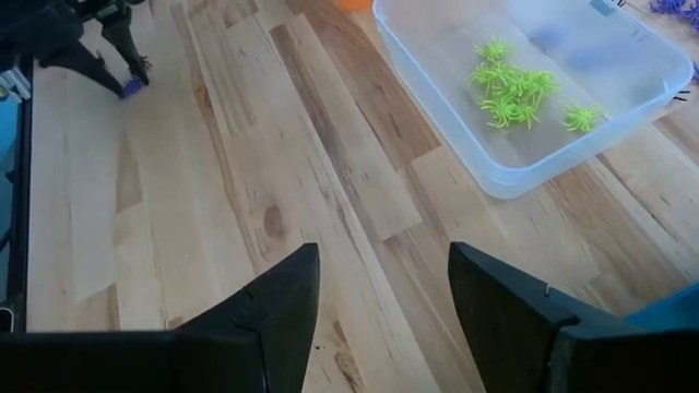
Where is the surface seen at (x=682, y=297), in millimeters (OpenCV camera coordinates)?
(193, 60, 208)

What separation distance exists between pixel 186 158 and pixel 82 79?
23.3 cm

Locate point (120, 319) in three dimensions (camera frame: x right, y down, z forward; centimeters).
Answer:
(-20.0, 10.4, 29.7)

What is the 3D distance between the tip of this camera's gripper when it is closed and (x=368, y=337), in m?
0.157

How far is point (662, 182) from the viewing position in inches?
9.34

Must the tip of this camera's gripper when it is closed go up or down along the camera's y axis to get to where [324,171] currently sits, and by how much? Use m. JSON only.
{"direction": "up", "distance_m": 0.040}

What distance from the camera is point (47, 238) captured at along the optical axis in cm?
35.4

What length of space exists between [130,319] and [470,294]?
31.0 cm

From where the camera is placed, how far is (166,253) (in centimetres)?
31.2

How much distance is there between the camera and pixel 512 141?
0.899 ft

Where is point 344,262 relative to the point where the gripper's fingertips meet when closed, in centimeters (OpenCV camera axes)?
(-1.9, 3.2, 16.1)

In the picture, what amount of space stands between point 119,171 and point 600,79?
0.452 m

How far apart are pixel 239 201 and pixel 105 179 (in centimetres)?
16.7

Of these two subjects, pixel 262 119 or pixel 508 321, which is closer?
pixel 508 321

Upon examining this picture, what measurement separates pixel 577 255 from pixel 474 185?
83mm

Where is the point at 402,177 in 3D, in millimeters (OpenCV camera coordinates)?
(37, -15, 286)

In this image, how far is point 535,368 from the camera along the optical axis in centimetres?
6.4

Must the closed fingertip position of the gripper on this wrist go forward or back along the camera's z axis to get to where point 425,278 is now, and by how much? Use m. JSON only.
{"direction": "forward", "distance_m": 0.142}

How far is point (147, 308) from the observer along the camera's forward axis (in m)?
0.295

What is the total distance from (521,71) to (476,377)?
23.9cm

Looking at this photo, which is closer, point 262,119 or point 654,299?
point 654,299

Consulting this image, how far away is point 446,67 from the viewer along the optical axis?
0.316m

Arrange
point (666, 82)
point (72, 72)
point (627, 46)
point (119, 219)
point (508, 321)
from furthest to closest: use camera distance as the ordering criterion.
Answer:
1. point (72, 72)
2. point (119, 219)
3. point (627, 46)
4. point (666, 82)
5. point (508, 321)

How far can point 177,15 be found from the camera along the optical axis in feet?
1.479

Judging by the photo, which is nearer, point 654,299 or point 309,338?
point 309,338

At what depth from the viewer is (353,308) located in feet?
0.837

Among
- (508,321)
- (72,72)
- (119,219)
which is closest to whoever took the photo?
(508,321)
